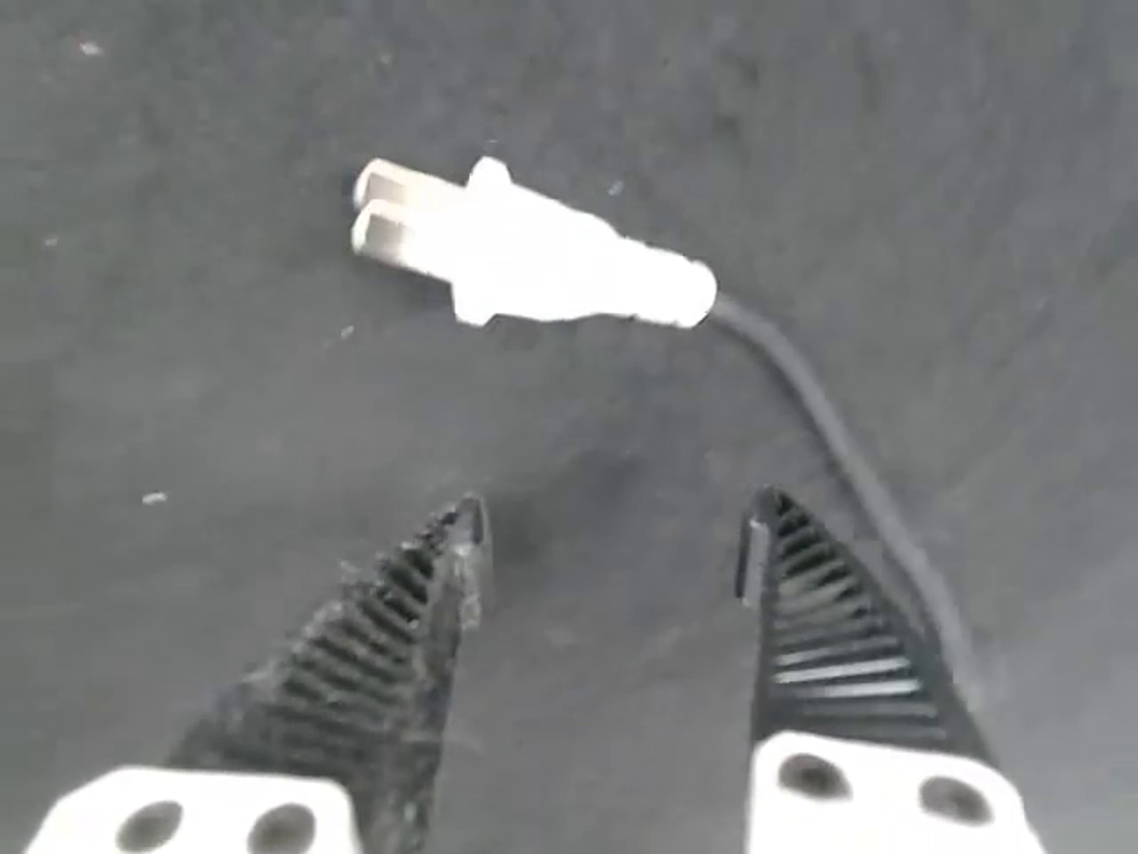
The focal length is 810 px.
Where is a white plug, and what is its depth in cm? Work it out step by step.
Location: (516, 253)
Edge pixels: (357, 180), (632, 317)
Size in pixels = √((632 - 357)² + (317 - 180)²) = 307 px
Real size ≈ 4.8 cm
Distance from the camera = focal length · real size / size in pixels = 810 · 4.8 / 307 = 12.7 cm
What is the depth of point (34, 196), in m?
0.110
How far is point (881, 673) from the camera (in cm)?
9.0
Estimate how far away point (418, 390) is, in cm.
13.4
